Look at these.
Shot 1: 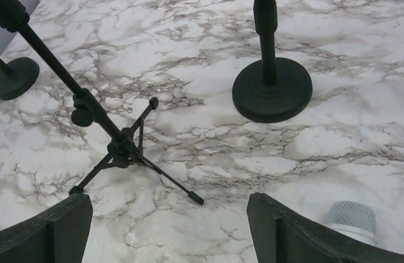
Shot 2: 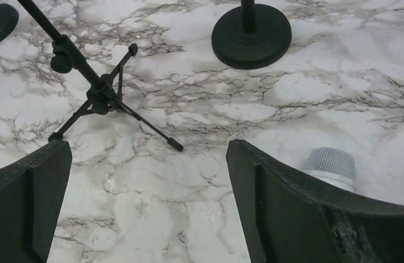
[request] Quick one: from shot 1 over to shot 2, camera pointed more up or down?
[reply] down
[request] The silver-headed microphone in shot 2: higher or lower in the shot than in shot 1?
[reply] higher
